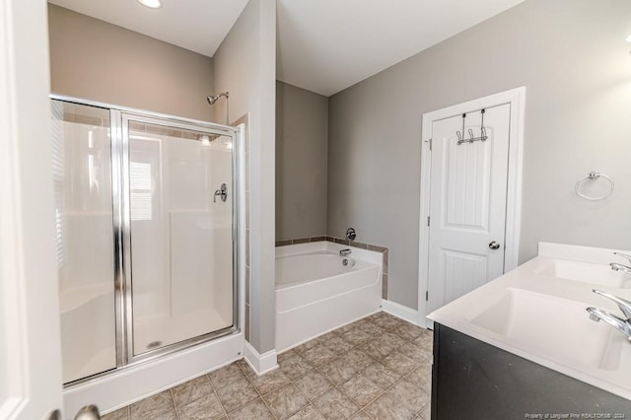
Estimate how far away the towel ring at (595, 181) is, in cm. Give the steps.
Edge pixels: (574, 186), (614, 186)
Real size ≈ 24.6 cm
Apparent size = 614 - 574 = 40 px
Focal length ≈ 250 px
Distance from the camera = focal length * real size / apparent size = 250 * 24.6 / 40 = 153.8 cm
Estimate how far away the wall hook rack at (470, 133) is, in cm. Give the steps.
Edge pixels: (481, 109), (481, 141)
Real size ≈ 27.6 cm
Apparent size = 141 - 109 = 32 px
Distance from the camera = focal length * real size / apparent size = 250 * 27.6 / 32 = 215.6 cm
